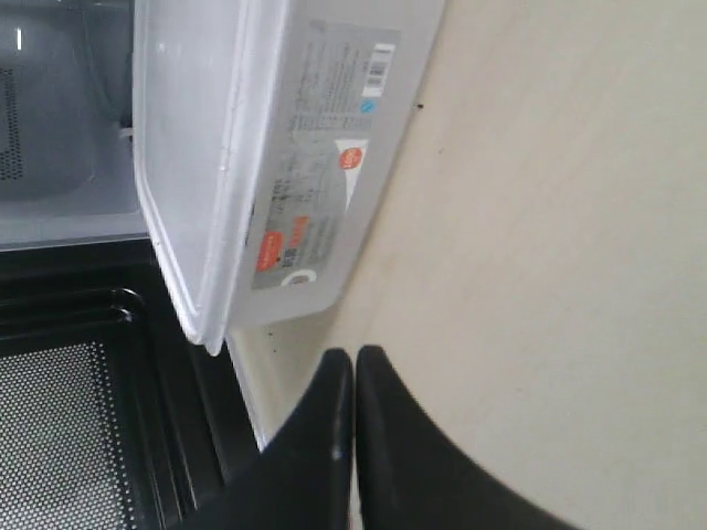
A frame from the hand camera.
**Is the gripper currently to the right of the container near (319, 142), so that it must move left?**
yes

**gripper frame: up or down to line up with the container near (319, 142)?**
Shift up.

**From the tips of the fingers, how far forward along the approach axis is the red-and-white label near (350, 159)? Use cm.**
8.1 centimeters ahead.

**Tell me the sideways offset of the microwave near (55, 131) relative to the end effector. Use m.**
0.226 meters left.

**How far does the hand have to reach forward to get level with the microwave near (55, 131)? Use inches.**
12.9 inches in the pointing direction.

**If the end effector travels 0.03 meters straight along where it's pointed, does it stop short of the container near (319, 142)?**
yes

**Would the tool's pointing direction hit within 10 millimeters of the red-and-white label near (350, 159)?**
no

